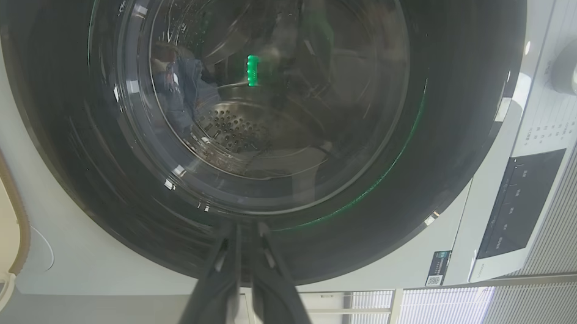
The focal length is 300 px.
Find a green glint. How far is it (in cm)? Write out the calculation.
Location: (251, 57)
Endpoints: (251, 86), (253, 55)
Size in the image = √((253 - 251)² + (86 - 55)²) = 31 px
Real size ≈ 3.5 cm
Depth = focal length × real size / size in the image = 300 × 3.5 / 31 = 33.9 cm
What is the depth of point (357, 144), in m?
0.358
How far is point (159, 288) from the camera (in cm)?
44.8
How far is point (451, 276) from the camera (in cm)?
44.2
